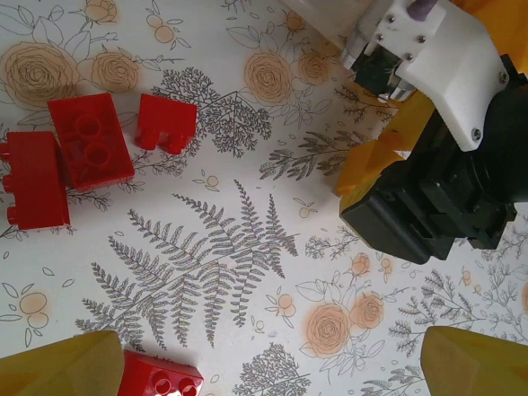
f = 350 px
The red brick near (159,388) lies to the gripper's left.
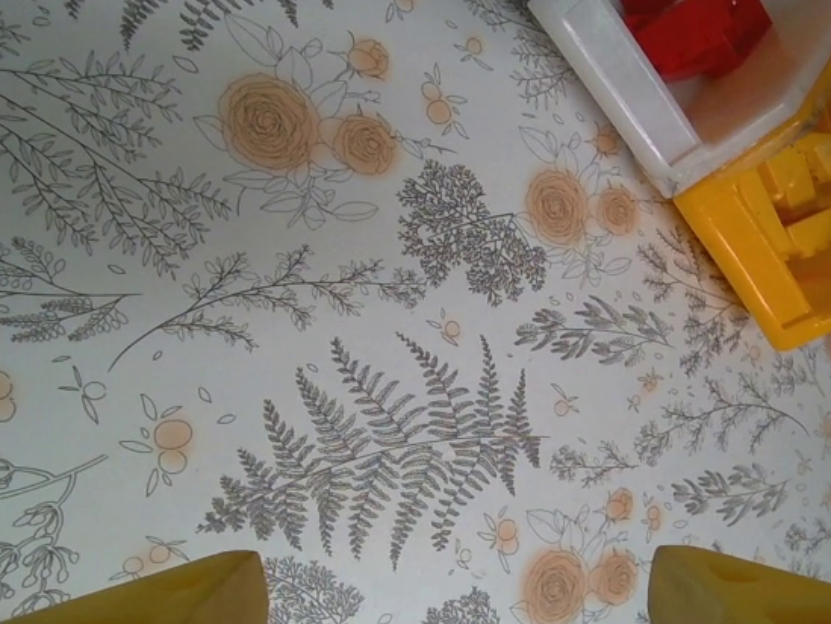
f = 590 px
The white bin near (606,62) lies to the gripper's right.
